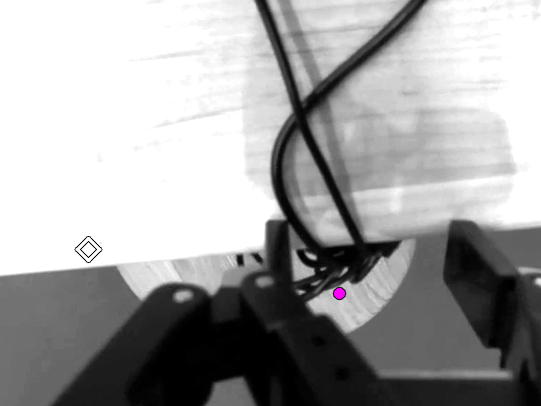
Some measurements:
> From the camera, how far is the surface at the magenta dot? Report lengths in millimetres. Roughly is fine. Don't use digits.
five hundred sixty-six millimetres
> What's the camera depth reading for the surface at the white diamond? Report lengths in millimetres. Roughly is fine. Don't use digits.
one hundred eighty-four millimetres
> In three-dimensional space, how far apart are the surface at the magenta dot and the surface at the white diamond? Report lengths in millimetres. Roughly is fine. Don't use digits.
four hundred sixteen millimetres
